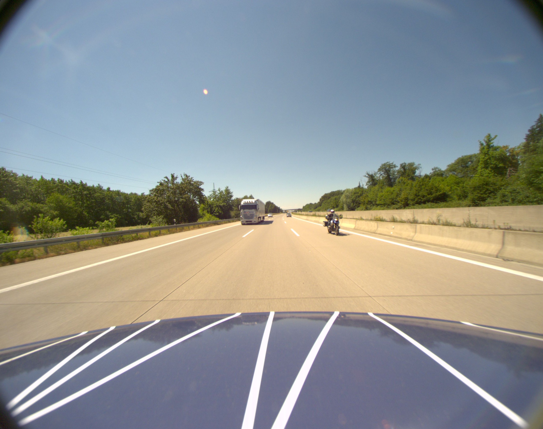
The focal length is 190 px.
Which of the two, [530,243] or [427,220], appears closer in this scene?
[530,243]

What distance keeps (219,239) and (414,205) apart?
46.0 meters

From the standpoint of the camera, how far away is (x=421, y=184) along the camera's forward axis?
43.2 metres

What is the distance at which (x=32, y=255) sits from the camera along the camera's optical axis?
759 centimetres

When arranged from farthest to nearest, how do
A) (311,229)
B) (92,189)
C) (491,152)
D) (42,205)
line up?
(92,189), (491,152), (42,205), (311,229)

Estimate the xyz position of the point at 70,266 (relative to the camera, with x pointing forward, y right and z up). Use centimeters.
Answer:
(674, -715, -175)

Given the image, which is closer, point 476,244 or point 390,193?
point 476,244

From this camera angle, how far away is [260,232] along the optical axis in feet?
56.0

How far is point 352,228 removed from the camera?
16.7 m

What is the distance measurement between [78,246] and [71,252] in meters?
0.44

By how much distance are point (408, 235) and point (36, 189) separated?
96.4 m

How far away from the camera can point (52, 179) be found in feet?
233

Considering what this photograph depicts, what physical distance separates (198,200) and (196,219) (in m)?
3.35

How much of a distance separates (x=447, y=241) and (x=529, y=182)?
3367 cm

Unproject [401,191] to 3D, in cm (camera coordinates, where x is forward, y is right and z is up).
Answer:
(4917, 3315, 652)

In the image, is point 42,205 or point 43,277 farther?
point 42,205

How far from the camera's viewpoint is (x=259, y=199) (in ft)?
101

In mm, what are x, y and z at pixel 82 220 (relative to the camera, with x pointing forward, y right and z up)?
(69141, -69101, -1283)

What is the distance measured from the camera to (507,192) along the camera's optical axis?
84.3 ft

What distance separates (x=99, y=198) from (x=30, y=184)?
1957 cm

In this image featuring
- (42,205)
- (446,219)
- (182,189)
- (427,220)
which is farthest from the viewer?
(42,205)

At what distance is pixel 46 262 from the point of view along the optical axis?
7.48 metres

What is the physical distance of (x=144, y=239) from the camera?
13329 mm
